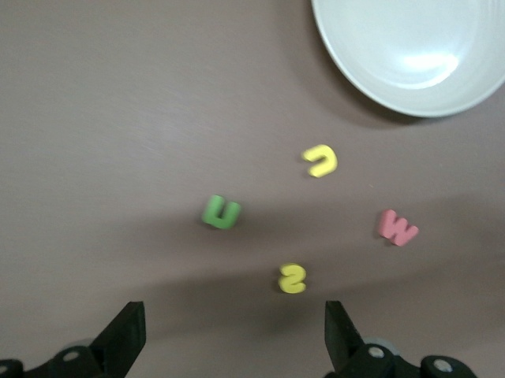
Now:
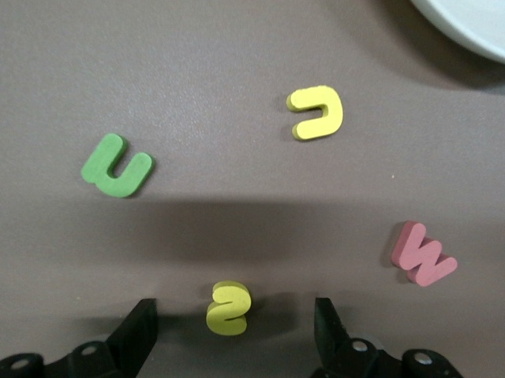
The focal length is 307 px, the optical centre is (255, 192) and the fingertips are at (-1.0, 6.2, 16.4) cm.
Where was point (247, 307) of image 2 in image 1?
[304, 275]
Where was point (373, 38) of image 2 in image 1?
[344, 109]
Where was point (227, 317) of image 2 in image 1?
[292, 283]
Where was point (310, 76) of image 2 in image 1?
[313, 139]
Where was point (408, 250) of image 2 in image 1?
[387, 226]
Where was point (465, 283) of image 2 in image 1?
[426, 239]
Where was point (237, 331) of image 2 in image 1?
[299, 290]
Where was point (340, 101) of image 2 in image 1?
[334, 152]
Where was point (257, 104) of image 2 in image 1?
[286, 161]
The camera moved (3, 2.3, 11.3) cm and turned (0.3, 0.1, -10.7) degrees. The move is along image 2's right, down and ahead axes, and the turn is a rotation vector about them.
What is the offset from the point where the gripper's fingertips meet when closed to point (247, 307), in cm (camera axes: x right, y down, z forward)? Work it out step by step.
In image 1: (304, 275)
Lens distortion: small
With the camera's turn undone = (304, 275) rotated by (-0.3, -0.1, 10.7) degrees = (287, 284)
Parallax in x = 287 - 247 = 40 px
Pixels from centre = 287 - 255 = 32 px
Depth = (focal length × move right - pixels from centre × move ahead) / parallax = (307 × 3 - 32 × 11.3) / 40 = (921 - 361.6) / 40 = 559.4 / 40 = 14.0 cm
Right of the camera = (x - centre x) × depth / focal length = (247 - 255) × 14.0 / 307 = -0.4 cm
Down from the camera = (y - centre y) × depth / focal length = (307 - 192) × 14.0 / 307 = 5.2 cm
Offset = (right, down, depth) - fingertips = (-0.4, 5.2, 14.0) - (-1.0, 6.2, 16.4) = (0.6, -1.0, -2.4) cm
Would the fingertips close on that exact spot? maybe
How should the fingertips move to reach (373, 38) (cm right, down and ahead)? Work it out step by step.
In image 1: (344, 109)
Lens distortion: small
With the camera's turn undone = (344, 109) rotated by (-0.3, -0.1, 10.7) degrees = (357, 129)
Parallax in y = 129 - 38 = 91 px
Pixels from centre = 129 - 192 = -63 px
Depth = (focal length × move down - pixels from centre × move ahead) / parallax = (307 × 2.3 - (-63) × 11.3) / 91 = (706.1 - (-711.9)) / 91 = 1418 / 91 = 15.6 cm
Right of the camera ≈ 6.1 cm
Down from the camera ≈ -8.0 cm
Offset = (right, down, depth) - fingertips = (6.1, -8.0, 15.6) - (-1.0, 6.2, 16.4) = (7.1, -14.2, -0.8) cm
Would the fingertips close on that exact spot? no
